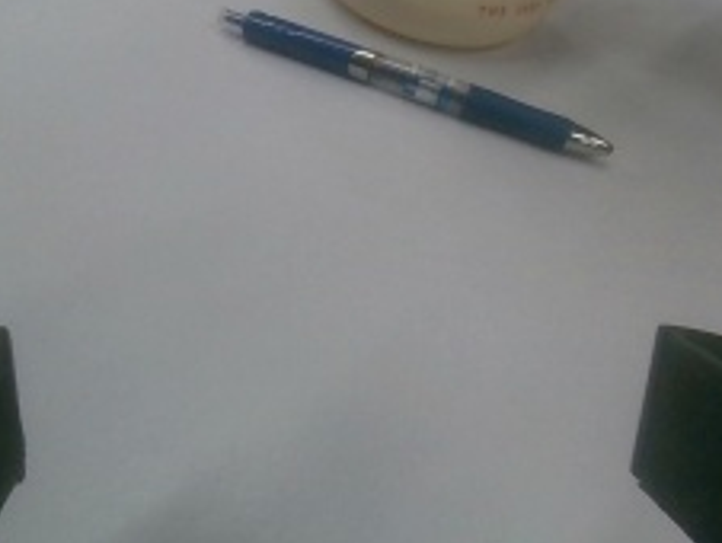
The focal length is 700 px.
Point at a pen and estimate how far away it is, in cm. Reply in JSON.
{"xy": [298, 43], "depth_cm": 25.5}
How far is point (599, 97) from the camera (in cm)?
27.9
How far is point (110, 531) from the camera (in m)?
0.14
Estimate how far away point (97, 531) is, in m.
0.14
